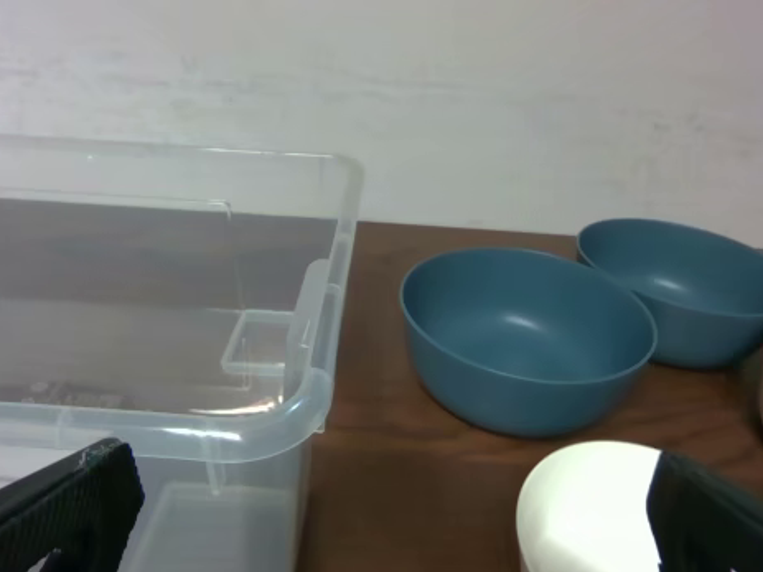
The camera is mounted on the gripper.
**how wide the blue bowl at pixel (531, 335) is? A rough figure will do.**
My estimate is 15 cm.

